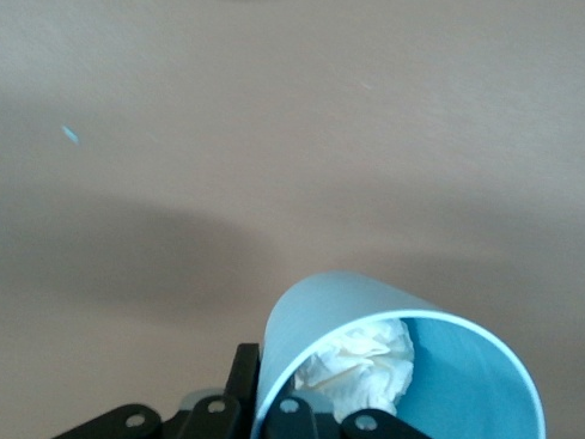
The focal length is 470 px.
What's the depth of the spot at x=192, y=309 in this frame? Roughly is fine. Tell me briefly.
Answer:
309 millimetres or so.
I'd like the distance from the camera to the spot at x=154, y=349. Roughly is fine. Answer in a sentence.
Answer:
I'd say 314 millimetres.
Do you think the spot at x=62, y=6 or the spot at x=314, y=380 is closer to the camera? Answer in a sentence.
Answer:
The closer one is the spot at x=314, y=380.
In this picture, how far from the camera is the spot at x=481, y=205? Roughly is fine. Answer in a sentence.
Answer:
The spot at x=481, y=205 sits about 305 millimetres away.
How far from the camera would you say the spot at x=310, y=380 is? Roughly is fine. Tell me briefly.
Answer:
164 millimetres or so.
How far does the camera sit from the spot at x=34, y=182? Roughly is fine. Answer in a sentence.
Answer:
That's 286 millimetres.
